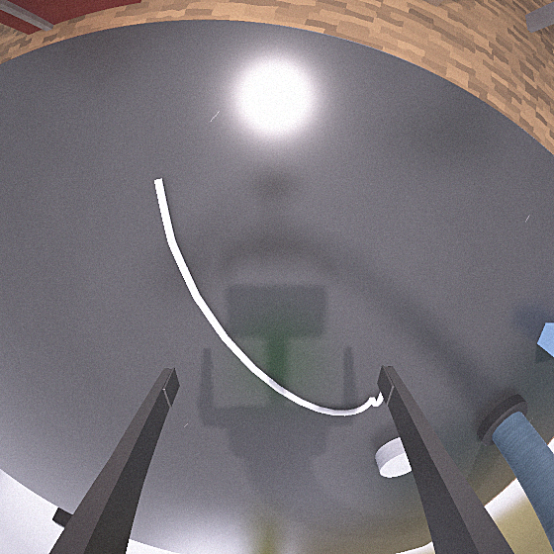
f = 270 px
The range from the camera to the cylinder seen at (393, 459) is 0.236 m.
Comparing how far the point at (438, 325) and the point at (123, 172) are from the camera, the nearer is the point at (123, 172).
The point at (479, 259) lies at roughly 0.188 m from the camera.
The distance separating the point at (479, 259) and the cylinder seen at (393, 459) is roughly 0.229 m.
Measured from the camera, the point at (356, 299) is 0.198 m away.
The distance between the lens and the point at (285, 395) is 0.222 m.
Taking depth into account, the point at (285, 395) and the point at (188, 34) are 0.300 m apart.
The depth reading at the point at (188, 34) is 0.131 m.
